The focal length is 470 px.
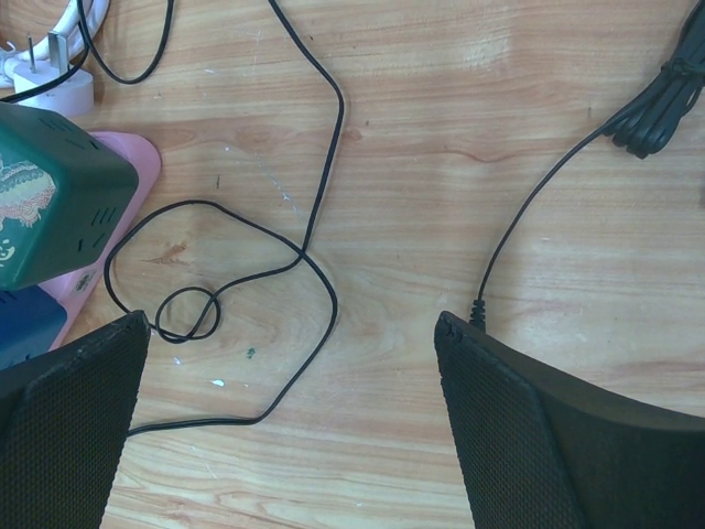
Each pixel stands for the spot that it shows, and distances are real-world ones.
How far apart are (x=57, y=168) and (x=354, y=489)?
19.1cm

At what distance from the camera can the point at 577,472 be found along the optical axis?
7.3cm

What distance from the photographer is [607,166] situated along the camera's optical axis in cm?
19.8

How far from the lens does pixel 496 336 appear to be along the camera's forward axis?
21.1cm

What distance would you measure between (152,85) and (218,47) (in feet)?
0.137

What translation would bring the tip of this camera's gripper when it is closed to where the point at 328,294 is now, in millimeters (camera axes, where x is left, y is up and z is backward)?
(-8, 4, -78)

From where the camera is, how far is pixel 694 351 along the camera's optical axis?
19.6 centimetres

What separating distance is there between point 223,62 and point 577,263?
0.188 m

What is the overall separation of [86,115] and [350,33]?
152 millimetres

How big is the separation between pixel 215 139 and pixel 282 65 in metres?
0.049

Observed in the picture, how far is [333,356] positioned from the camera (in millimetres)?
227

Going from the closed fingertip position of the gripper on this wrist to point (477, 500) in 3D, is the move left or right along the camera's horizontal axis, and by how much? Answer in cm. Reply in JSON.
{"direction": "right", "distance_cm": 4.9}

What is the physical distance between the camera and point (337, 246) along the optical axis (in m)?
0.224

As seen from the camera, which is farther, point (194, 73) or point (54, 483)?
point (194, 73)

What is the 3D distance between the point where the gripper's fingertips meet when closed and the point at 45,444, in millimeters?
75

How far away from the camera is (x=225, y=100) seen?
23.1 centimetres

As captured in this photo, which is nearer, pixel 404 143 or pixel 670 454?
pixel 670 454

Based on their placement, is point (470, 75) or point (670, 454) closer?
point (670, 454)

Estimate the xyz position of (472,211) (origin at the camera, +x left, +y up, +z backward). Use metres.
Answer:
(-0.051, 0.023, -0.210)

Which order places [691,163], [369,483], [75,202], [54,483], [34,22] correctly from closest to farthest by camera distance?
1. [54,483]
2. [75,202]
3. [691,163]
4. [369,483]
5. [34,22]

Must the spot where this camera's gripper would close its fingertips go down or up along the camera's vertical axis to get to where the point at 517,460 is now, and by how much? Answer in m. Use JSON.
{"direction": "down", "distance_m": 0.019}

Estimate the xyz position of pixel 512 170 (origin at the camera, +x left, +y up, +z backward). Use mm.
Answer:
(-67, 40, -206)

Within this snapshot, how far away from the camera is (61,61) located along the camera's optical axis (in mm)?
223

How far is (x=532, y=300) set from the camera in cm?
20.7

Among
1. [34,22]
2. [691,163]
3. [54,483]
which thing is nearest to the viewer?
[54,483]

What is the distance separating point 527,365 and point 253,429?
173 millimetres

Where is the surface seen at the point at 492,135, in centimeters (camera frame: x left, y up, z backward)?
(-5.9, 5.5, -20.6)
